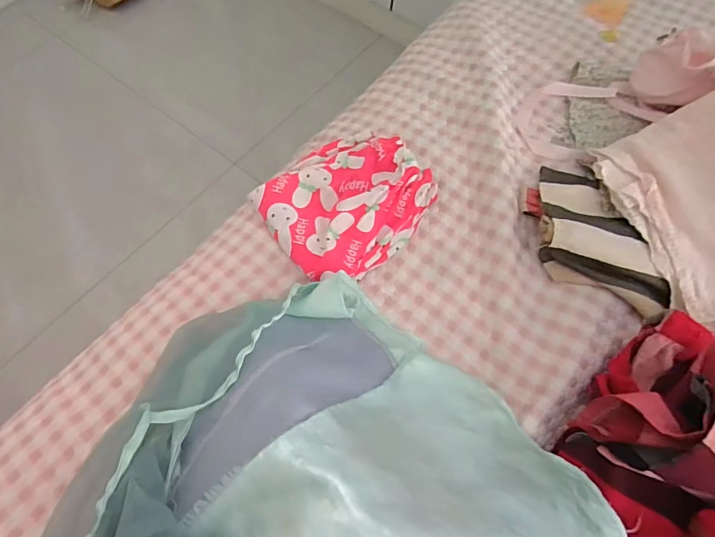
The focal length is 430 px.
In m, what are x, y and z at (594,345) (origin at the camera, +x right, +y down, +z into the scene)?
(0.262, 0.086, 0.516)

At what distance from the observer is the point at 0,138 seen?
3.655 feet

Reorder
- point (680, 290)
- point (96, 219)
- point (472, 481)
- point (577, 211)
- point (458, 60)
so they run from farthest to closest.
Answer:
point (96, 219) → point (458, 60) → point (577, 211) → point (680, 290) → point (472, 481)

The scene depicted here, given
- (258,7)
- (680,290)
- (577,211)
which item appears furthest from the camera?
(258,7)

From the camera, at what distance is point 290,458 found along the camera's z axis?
32.9 centimetres

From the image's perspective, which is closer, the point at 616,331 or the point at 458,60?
the point at 616,331

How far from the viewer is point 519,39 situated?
728mm

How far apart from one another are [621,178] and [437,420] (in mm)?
385

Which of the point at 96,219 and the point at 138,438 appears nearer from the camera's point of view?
the point at 138,438

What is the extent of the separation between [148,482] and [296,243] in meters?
0.29

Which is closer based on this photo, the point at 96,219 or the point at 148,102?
the point at 96,219

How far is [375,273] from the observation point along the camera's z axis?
543mm

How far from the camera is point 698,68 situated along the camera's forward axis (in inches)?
23.46

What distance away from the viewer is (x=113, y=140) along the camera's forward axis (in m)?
1.15

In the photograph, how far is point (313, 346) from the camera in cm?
41.9

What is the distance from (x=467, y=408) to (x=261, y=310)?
22.9cm

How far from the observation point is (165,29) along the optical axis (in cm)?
146.6

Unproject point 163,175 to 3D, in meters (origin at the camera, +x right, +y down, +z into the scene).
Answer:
(-0.529, -0.252, 1.125)

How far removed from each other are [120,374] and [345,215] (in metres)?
0.32

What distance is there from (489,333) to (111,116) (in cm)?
121.9

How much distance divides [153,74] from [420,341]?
4.364 ft

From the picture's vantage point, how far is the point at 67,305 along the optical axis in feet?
3.11

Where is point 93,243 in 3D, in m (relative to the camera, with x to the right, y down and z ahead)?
(-0.652, -0.062, 1.003)
